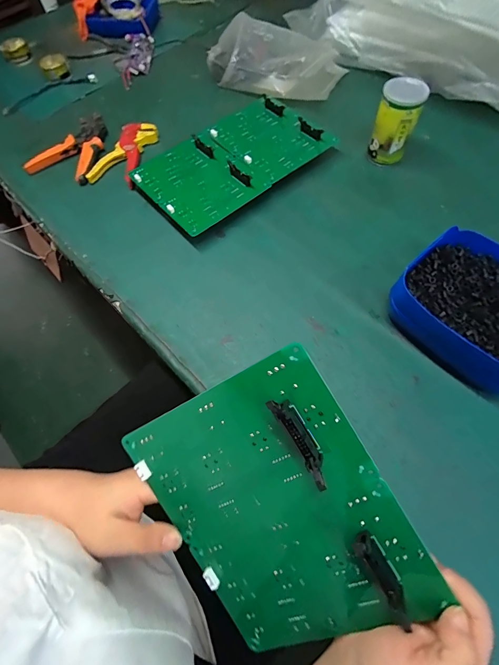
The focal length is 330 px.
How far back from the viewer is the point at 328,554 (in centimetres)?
22.8

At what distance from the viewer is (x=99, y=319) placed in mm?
1284

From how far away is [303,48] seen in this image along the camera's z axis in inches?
26.94

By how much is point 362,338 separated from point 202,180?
14.92 inches

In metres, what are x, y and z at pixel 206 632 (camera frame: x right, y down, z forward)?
(-0.050, 0.347, 0.378)

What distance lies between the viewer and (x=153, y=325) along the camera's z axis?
474mm

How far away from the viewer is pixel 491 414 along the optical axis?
0.403 meters

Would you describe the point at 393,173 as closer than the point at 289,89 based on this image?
Yes

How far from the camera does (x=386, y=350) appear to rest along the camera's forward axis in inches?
17.51

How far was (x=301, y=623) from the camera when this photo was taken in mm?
246

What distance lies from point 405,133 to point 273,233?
0.282 metres

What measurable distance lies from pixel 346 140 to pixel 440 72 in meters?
0.241

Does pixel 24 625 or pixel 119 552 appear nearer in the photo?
pixel 24 625

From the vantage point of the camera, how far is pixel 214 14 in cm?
90.1

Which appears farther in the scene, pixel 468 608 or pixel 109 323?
pixel 109 323

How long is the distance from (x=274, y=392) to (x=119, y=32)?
111.0 cm

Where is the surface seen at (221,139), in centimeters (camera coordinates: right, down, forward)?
(-5.2, -36.4, 61.5)

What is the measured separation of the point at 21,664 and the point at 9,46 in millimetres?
1242

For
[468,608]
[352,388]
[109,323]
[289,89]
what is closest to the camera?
[468,608]

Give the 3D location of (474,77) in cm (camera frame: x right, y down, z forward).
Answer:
(43.1, -48.8, 62.7)

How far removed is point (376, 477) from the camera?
206mm

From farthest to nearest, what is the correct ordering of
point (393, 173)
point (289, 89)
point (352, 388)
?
point (289, 89), point (393, 173), point (352, 388)

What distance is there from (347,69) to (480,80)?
0.268 m
